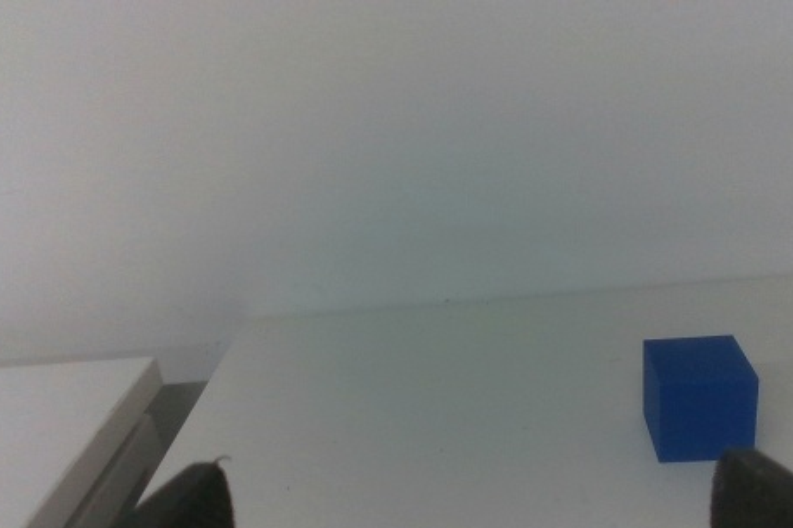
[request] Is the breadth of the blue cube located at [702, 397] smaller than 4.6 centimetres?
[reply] Nope
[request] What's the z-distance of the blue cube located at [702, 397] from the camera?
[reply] Around 39.8 centimetres.
